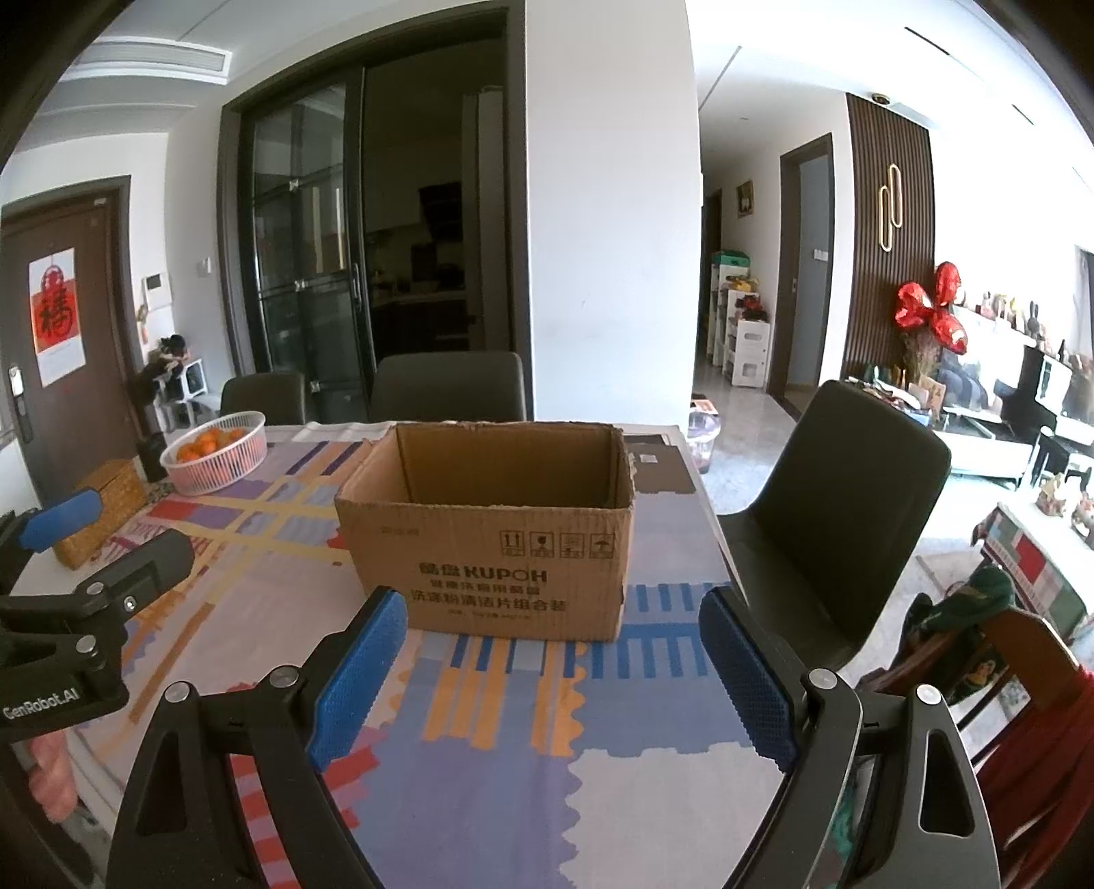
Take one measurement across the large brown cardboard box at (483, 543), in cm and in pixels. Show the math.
Actual span ≈ 20.3 cm
Opposite edges: (481, 634), (486, 423)
Span in pixels = √((486 − 481)² + (634 − 423)²) = 211 px
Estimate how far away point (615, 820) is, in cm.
21.0
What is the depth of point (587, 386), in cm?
153.5
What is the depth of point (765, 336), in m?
3.127
